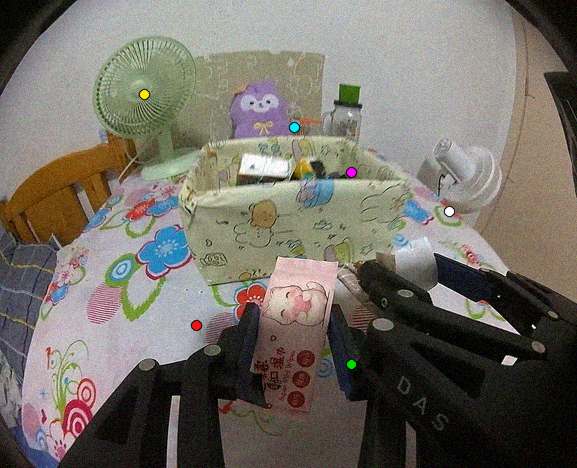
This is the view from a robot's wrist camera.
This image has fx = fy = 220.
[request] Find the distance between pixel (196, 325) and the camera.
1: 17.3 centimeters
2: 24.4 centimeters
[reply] 1: 17.3 centimeters
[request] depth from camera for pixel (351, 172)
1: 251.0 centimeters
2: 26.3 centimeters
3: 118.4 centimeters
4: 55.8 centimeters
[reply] 2: 26.3 centimeters
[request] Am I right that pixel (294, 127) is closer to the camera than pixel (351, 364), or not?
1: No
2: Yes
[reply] 1: No
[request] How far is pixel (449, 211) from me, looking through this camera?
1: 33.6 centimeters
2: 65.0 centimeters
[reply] 1: 33.6 centimeters
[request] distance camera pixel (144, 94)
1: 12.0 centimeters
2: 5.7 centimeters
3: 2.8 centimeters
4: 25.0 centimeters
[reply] 4: 25.0 centimeters
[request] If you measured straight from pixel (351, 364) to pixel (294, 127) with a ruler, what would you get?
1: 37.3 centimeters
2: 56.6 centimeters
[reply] 2: 56.6 centimeters
